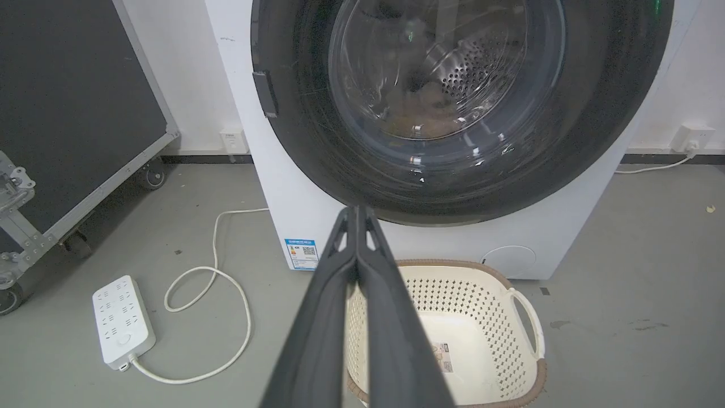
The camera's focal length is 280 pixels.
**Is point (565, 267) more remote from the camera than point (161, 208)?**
No.

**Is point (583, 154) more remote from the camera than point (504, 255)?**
No.

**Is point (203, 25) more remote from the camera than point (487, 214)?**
Yes.

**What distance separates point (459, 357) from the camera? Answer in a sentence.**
It's roughly 53.5 centimetres from the lens.

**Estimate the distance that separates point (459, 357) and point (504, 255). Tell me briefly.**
22.7 centimetres or so.

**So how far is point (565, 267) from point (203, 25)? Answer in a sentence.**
I'd say 128.1 centimetres.

